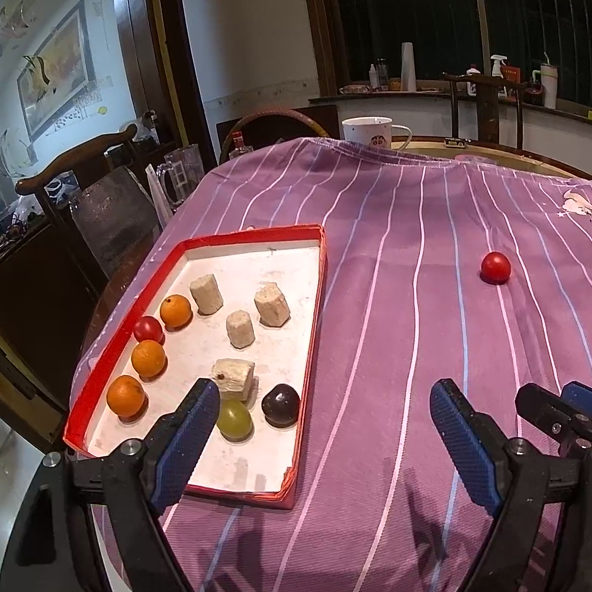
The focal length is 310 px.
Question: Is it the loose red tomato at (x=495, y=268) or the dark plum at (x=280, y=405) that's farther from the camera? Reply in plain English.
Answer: Probably the loose red tomato.

